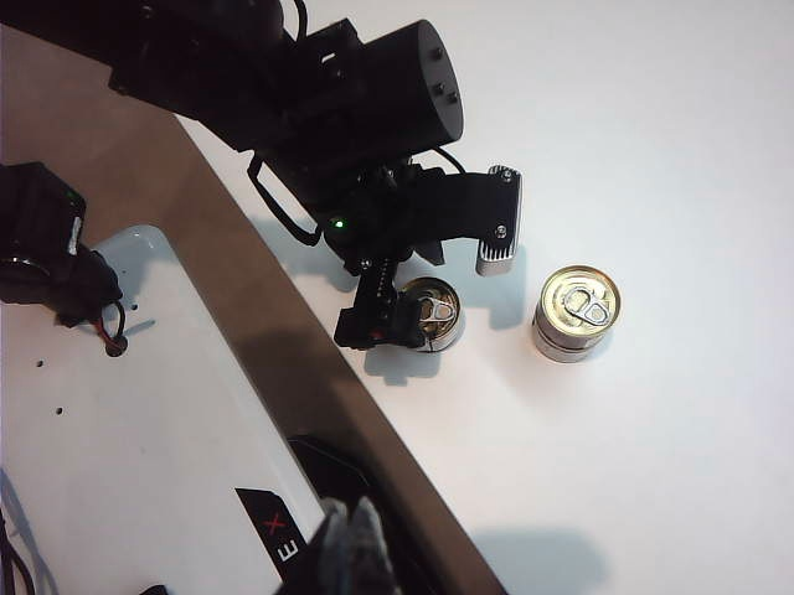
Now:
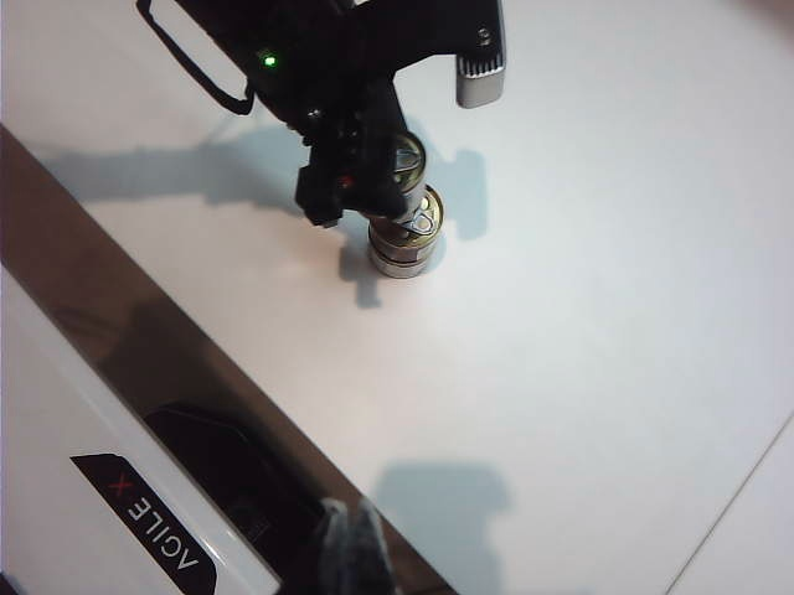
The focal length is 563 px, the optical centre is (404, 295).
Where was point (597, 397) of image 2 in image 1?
[773, 524]
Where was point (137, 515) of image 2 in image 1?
[284, 556]
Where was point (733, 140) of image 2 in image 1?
out of view
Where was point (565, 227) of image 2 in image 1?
[748, 329]
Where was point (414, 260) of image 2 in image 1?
[580, 348]
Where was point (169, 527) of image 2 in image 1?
hidden
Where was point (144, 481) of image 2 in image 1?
[294, 522]
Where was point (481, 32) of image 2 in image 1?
moved
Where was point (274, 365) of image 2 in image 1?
[426, 431]
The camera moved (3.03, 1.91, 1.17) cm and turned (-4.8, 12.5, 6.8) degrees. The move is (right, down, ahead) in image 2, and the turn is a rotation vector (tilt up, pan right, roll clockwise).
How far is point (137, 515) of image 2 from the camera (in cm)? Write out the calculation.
Same point in image 1: (284, 556)
Lens distortion: small
Without the rotation = (284, 556) rotated by (4.8, -12.5, -6.8) degrees = (186, 536)
Disparity in x = 186 − 137 = 49 px
Pixels from centre = 186 − 404 = -218 px
Depth = (focal length × move right − pixels from centre × move ahead) / disparity = (563 × 3.03 − (-218) × 1.17) / 49 = (1705.89 − (-255.06)) / 49 = 1960.95 / 49 = 40.0 cm
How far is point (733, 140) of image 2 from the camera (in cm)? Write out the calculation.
Same point in image 1: out of view, so can't triangulate
Depth by eye ≈ 51.8 cm
